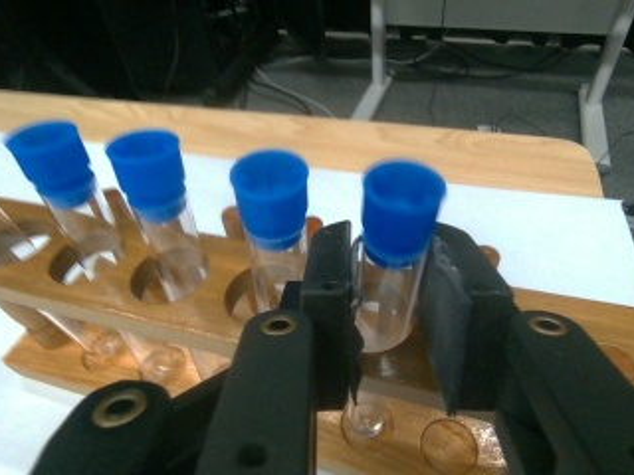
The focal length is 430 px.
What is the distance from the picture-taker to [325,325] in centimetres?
7.5

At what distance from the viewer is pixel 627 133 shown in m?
1.338

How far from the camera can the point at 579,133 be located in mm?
1345

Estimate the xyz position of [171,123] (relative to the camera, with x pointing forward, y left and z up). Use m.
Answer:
(0.407, 0.134, 0.106)

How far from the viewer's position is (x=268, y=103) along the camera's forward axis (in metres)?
1.691

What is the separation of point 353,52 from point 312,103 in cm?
46.9

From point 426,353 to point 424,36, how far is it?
82.69 inches

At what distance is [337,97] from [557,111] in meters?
0.797

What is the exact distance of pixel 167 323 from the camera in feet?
0.385

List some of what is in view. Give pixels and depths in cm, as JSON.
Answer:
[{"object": "wooden rack", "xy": [609, 335], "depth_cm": 9.7}, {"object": "end test tube", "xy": [391, 287], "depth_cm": 8.1}]

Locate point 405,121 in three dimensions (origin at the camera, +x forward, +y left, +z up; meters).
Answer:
(1.489, -0.310, 0.406)

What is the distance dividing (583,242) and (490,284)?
19.8 centimetres

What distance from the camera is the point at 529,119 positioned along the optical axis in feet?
4.665

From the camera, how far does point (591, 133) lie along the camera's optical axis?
1.285 metres

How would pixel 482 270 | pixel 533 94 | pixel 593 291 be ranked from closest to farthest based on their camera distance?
pixel 482 270 → pixel 593 291 → pixel 533 94

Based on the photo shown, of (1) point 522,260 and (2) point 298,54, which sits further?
(2) point 298,54

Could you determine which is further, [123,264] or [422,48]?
[422,48]

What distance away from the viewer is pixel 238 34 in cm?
175.2
